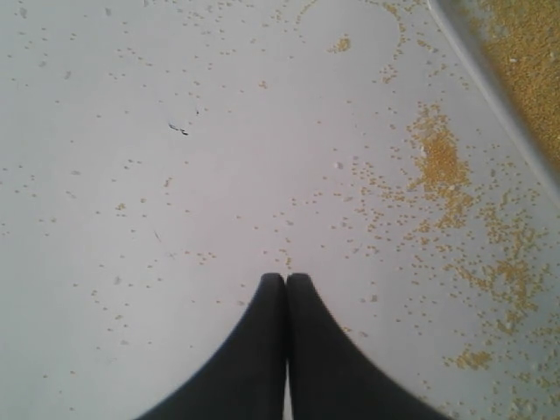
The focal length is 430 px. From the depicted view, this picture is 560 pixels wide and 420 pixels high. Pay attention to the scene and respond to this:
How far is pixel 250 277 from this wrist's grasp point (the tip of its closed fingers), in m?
0.15

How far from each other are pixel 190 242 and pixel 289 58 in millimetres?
135

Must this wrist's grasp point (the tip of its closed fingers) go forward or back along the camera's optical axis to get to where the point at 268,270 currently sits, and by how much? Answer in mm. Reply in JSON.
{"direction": "forward", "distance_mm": 146}

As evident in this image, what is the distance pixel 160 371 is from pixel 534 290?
229 mm

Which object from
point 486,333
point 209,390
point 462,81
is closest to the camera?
point 209,390

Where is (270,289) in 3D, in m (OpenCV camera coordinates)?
(-0.002, 0.024, 0.105)

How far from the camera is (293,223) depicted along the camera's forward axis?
269 mm

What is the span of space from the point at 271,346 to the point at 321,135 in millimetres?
207

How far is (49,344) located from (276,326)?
0.23 metres

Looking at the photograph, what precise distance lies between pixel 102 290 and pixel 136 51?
15.5cm

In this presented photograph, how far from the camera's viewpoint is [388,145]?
10.78 inches

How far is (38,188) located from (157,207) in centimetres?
7.6

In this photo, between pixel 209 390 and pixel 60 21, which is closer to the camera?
pixel 209 390

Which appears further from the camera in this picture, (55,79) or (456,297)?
(55,79)

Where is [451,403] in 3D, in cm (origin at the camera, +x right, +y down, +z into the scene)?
(10.1, 12.4, 25.4)

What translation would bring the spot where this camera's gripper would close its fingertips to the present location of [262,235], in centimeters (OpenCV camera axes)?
(-1.2, -0.4, 14.9)

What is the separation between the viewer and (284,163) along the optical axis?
10.78 inches

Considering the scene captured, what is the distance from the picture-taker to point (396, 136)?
10.81 inches

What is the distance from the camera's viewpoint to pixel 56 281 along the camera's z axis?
10.53 inches

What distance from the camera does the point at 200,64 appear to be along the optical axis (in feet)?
0.93

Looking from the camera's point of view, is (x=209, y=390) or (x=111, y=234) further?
(x=111, y=234)

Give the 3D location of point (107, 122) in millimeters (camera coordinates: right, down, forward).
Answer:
(-111, -44, 279)

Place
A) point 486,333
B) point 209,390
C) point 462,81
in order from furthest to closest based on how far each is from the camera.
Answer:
point 462,81 → point 486,333 → point 209,390

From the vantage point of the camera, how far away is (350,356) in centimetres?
7.7

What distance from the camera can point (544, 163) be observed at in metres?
0.27

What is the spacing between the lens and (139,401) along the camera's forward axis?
259 mm

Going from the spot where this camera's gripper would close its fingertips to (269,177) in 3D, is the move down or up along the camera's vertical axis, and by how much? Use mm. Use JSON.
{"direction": "up", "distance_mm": 41}
